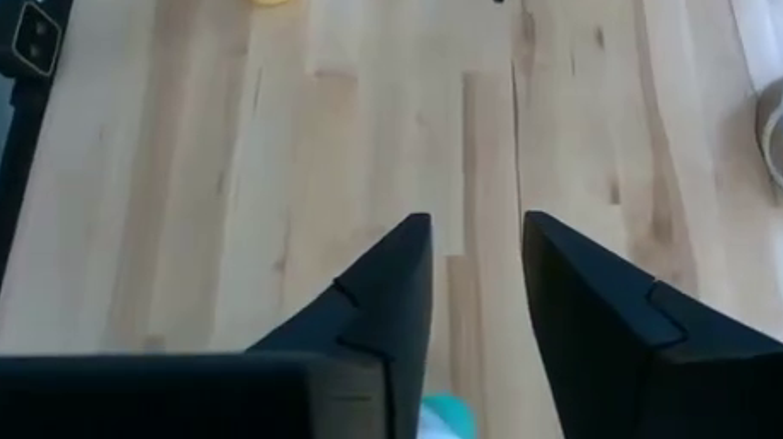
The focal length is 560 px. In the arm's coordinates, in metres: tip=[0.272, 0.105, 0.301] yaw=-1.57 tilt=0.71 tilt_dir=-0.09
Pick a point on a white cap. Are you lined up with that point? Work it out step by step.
White cap: pixel (443, 429)
Going straight down, the gripper lands at: (416, 321)
Error right in the picture ≈ 0.009 m
Error up in the picture ≈ -0.056 m
Picture right, in the arm's axes = (cos(yaw), sin(yaw)) = (cos(-1.57), sin(-1.57)) = (0.001, -1.000)
Picture up, in the arm's axes = (-sin(yaw), cos(yaw)) = (1.000, 0.001)
Move = error right × picture right + error up × picture up = 0.009 × (0.001, -1.000) + (-0.056) × (1.000, 0.001) = (-0.056, -0.009) m
Goal = tip + move = (0.272, 0.105) + (-0.056, -0.009) = (0.216, 0.096) m
Length of the move = √((-0.056)² + (-0.009)²) = 0.057 m
Lined up (within 0.02 m)? 0.057 ≥ 0.02, so no
